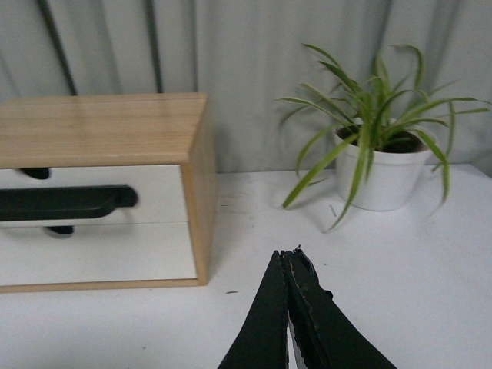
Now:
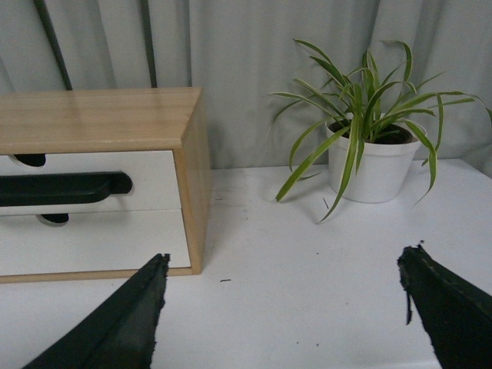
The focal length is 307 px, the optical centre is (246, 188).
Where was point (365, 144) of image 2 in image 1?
[375, 153]
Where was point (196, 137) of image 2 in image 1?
[203, 147]
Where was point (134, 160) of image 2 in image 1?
[140, 174]
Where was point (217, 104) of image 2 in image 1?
[223, 109]
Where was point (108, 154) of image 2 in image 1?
[114, 168]
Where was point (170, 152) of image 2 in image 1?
[177, 166]
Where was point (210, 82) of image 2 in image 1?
[216, 87]
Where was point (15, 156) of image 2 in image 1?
[20, 169]
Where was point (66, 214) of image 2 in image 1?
[71, 227]
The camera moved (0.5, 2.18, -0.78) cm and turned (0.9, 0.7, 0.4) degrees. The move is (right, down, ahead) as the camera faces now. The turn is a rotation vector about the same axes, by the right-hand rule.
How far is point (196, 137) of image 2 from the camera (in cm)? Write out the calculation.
Match in image 1: (203, 147)
Lens distortion: small
With the camera's turn undone = (203, 147) rotated by (-0.9, -0.7, -0.4) degrees = (199, 152)
Disparity in y = 152 - 137 = 15 px
Pixels from centre = 152 - 188 = -36 px
Depth = (focal length · move down - pixels from centre · move ahead) / disparity = (307 · 2.18 - (-36) · (-0.78)) / 15 = (669.26 - 28.08) / 15 = 641.18 / 15 = 42.7 cm
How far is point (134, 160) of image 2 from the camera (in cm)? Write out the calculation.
Match in image 1: (140, 174)
Lens distortion: small
With the camera's turn undone = (140, 174) rotated by (-0.9, -0.7, -0.4) degrees = (136, 180)
Disparity in y = 180 - 160 = 20 px
Pixels from centre = 180 - 188 = -8 px
Depth = (focal length · move down - pixels from centre · move ahead) / disparity = (307 · 2.18 - (-8) · (-0.78)) / 20 = (669.26 - 6.24) / 20 = 663.02 / 20 = 33.2 cm
